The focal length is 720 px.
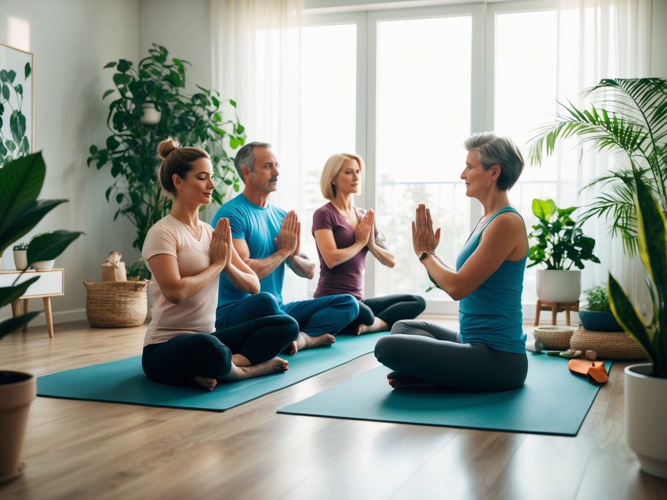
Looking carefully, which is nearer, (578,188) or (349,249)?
(349,249)

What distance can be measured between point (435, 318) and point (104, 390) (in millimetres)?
3248

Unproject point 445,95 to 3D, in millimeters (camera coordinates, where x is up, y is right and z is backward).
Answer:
(1225, 890, -5688)

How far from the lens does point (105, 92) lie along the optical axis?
555cm

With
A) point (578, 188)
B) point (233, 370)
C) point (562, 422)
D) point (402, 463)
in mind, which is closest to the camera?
point (402, 463)

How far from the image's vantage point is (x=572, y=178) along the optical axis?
5204 mm

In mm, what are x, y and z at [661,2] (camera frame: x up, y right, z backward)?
(1750, 2318, -5071)

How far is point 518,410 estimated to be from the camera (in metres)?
2.39

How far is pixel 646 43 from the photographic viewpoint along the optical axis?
16.5 ft

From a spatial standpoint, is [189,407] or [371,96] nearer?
[189,407]

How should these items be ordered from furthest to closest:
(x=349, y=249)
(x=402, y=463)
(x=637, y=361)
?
(x=349, y=249) → (x=637, y=361) → (x=402, y=463)

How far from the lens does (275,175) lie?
3880 mm

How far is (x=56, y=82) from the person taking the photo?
5.22 meters

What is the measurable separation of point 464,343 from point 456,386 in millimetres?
164

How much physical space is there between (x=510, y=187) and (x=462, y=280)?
0.45 meters

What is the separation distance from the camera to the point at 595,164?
16.8ft

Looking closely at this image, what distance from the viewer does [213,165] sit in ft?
18.1

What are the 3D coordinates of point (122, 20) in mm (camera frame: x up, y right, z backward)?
(1910, -1752, -6007)

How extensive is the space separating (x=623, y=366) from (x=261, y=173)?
6.75 ft

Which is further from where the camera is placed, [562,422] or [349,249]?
[349,249]

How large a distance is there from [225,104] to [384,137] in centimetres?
134

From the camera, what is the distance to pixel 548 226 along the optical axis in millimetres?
4653

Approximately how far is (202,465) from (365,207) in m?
4.15
